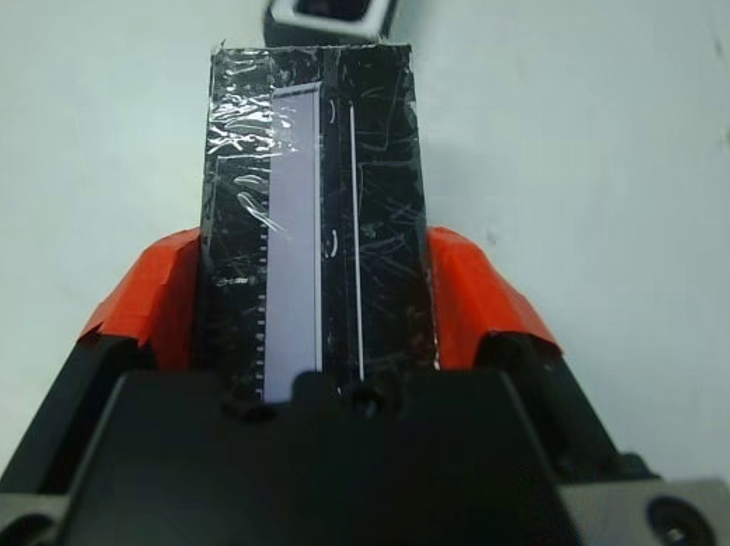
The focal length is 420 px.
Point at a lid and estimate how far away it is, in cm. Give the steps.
Location: (311, 178)
Edges: (200, 226), (424, 220)
Size in pixels = sqrt((424 - 200)^2 + (226 - 220)^2) = 224 px
Physical size: about 5.9 cm
Distance = focal length * physical size / size in pixels = 420 * 5.9 / 224 = 11.1 cm
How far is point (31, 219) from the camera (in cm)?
15.8
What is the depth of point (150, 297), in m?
0.087
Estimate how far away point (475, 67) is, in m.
0.177
